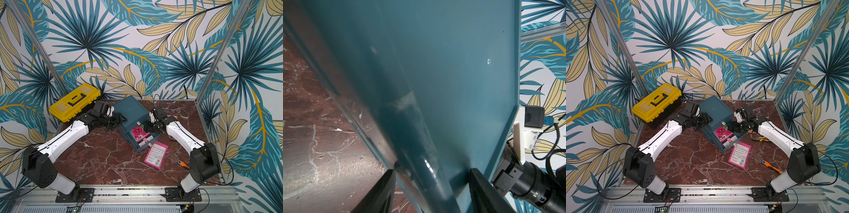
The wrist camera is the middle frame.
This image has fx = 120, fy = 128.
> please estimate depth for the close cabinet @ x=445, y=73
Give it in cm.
Maybe 6.0 cm.
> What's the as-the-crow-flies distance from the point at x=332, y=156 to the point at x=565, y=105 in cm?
78.9 cm
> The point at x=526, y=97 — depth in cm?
Maybe 54.6 cm.
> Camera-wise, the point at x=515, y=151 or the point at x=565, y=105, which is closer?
The point at x=515, y=151 is closer to the camera.
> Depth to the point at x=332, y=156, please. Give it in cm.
It's 22.0 cm away.
